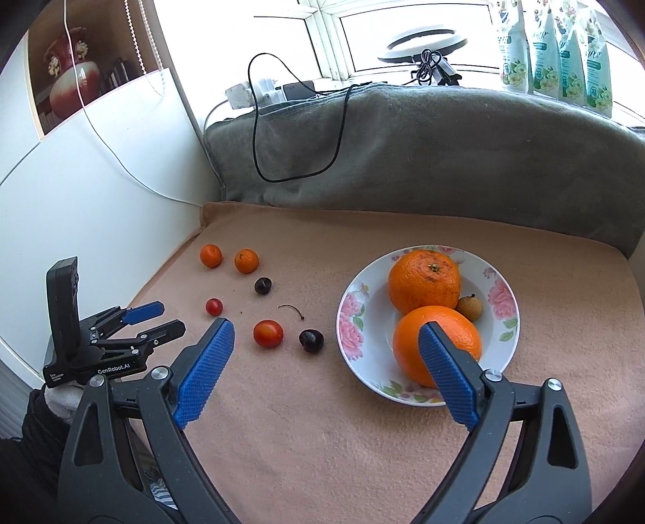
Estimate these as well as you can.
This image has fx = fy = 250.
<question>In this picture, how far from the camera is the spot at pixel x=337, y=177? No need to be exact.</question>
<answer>0.34 m</answer>
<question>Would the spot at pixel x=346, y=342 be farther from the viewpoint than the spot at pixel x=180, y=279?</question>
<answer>no</answer>
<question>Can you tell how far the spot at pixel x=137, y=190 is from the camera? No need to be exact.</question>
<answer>0.37 m</answer>
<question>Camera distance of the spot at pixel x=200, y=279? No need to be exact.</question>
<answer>0.39 m</answer>
